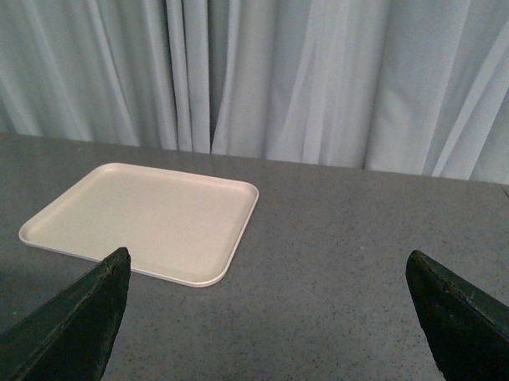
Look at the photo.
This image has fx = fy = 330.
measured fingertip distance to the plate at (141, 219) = 437 millimetres
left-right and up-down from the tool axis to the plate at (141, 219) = left: 162 millimetres, down: 230 millimetres
